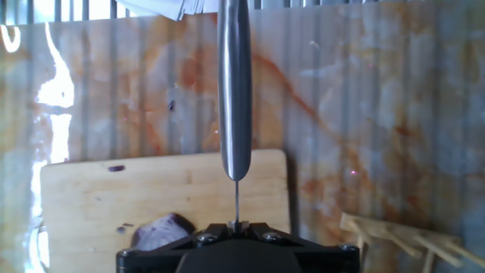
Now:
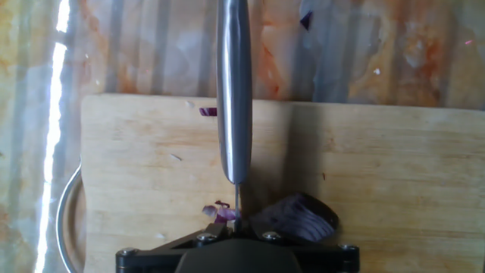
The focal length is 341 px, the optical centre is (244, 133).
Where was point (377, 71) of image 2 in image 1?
[216, 131]
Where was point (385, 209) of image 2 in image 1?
[227, 215]
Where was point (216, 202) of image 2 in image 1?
[124, 224]
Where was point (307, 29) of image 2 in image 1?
[172, 111]
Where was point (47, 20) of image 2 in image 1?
[14, 122]
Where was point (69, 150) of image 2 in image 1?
[34, 201]
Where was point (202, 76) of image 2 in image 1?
[112, 146]
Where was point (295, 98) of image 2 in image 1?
[171, 152]
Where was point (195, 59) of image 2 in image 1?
[107, 136]
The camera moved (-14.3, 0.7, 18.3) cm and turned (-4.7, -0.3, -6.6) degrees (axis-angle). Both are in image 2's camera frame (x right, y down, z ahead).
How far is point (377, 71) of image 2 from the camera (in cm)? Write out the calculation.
Same point in image 1: (216, 131)
Lens distortion: small
Without the rotation = (216, 131) rotated by (4.7, 0.3, 6.6) degrees = (220, 100)
Shift in x = 220 - 377 = -157 px
Pixels from centre = 220 - 244 = -24 px
Depth = (focal length * move right - pixels from centre * move ahead) / shift = (341 * (-14.3) - (-24) * 18.3) / (-157) = (-4876.3 - (-439.2)) / (-157) = -4437.1 / (-157) = 28.3 cm
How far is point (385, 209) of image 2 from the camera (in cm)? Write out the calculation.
Same point in image 1: (227, 215)
Lens distortion: small
Without the rotation = (227, 215) rotated by (4.7, 0.3, 6.6) degrees = (221, 184)
Shift in x = 221 - 385 = -164 px
Pixels from centre = 221 - 244 = -23 px
Depth = (focal length * move right - pixels from centre * move ahead) / shift = (341 * (-14.3) - (-23) * 18.3) / (-164) = (-4876.3 - (-420.9)) / (-164) = -4455.4 / (-164) = 27.2 cm
